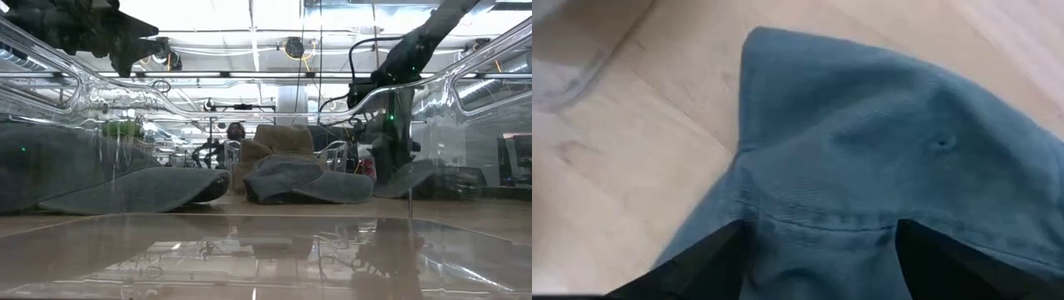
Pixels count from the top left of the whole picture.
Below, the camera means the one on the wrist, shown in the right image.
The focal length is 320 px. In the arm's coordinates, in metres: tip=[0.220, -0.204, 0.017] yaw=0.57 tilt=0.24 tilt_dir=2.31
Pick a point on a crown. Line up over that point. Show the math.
Crown: pixel (816, 224)
Going straight down, the gripper lands at: (818, 226)
Gap right in the picture ≈ -0.001 m
Gap up in the picture ≈ 0.001 m
Picture right, in the arm's axes = (cos(yaw), sin(yaw)) = (cos(0.57), sin(0.57)) = (0.842, 0.540)
Picture up, in the arm's axes = (-sin(yaw), cos(yaw)) = (-0.540, 0.842)
Move = gap right × picture right + gap up × picture up = -0.001 × (0.842, 0.540) + 0.001 × (-0.540, 0.842) = (-0.001, 0.000) m
Target = tip + move = (0.220, -0.204) + (-0.001, 0.000) = (0.219, -0.204) m
Distance to move = √((-0.001)² + 0.000²) = 0.001 m
Already lined up (within 0.02 m)? 0.001 < 0.02, so yes
